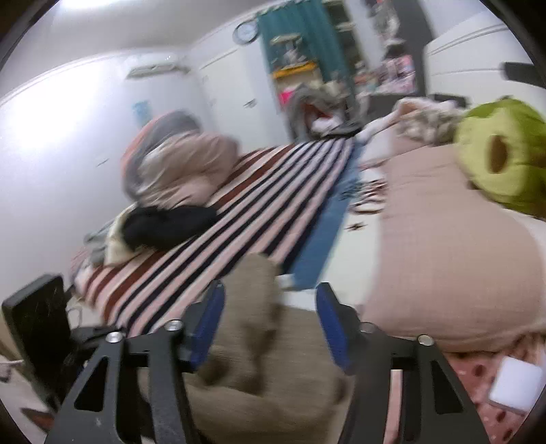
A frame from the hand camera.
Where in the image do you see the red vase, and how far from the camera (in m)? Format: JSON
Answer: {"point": null, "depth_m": null}
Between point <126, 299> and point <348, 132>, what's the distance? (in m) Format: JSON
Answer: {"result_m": 1.992}
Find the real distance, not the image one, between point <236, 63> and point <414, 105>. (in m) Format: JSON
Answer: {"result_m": 3.153}
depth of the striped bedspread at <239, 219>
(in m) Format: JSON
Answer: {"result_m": 0.634}
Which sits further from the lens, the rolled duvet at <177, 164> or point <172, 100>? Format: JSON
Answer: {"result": "point <172, 100>"}
